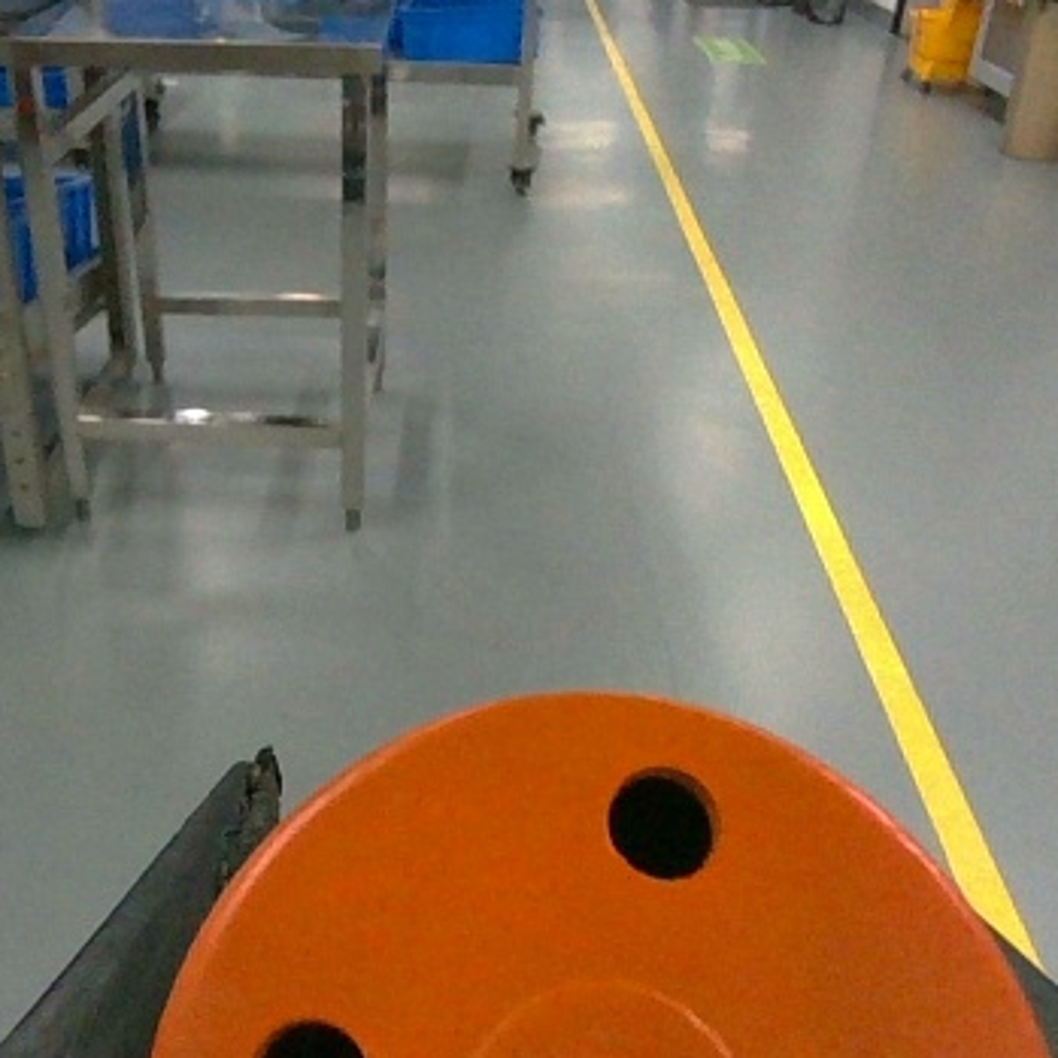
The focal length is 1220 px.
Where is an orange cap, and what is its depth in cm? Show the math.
Location: (607, 1029)
Endpoints: (186, 956), (1004, 956)
Span in pixels = 1004 - 186 = 818 px
Actual span ≈ 4.5 cm
Depth = focal length * actual span / span in pixels = 1220 * 4.5 / 818 = 6.7 cm
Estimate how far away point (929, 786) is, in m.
1.556
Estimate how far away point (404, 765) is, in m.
0.067
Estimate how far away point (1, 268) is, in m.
1.793
